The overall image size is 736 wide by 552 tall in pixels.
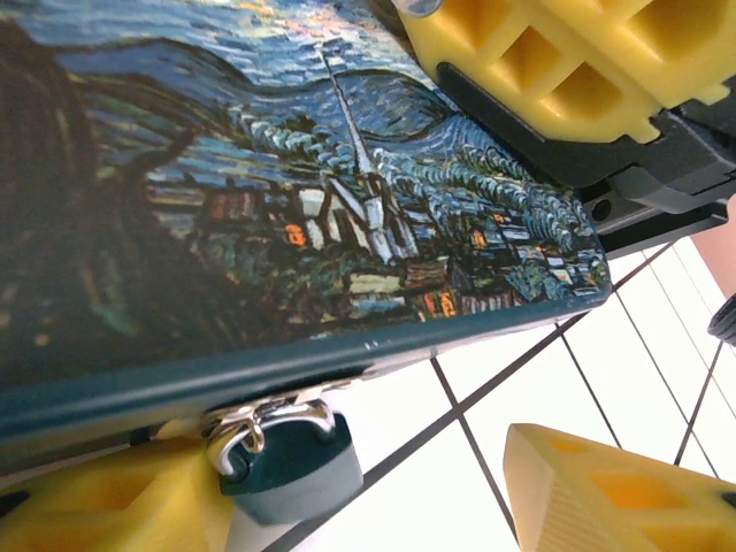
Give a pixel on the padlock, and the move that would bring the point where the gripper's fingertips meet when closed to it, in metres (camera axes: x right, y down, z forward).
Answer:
[288, 465], offset (-0.014, -0.004, -0.019)

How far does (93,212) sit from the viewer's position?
0.042 metres

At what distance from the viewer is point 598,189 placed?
0.113 metres

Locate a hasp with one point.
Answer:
(281,408)

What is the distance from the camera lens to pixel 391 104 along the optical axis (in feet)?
0.244

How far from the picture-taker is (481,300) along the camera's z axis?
70 mm

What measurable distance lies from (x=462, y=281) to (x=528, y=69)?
0.135 ft

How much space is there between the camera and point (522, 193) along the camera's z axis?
89 mm

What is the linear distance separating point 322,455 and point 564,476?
38 millimetres

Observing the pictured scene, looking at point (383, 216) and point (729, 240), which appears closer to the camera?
point (383, 216)

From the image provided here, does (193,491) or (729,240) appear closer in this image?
(193,491)

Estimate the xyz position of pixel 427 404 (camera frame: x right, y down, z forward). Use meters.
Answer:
(0.021, 0.043, 0.157)

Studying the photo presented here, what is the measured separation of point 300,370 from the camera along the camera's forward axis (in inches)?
1.93

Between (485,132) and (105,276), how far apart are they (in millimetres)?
74

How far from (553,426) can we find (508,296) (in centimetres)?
15.0

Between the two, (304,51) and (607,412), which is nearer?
(304,51)

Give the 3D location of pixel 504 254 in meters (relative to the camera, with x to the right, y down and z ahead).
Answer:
(0.024, -0.004, 0.078)

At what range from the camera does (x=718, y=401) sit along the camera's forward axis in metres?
0.346

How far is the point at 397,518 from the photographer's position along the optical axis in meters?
0.131
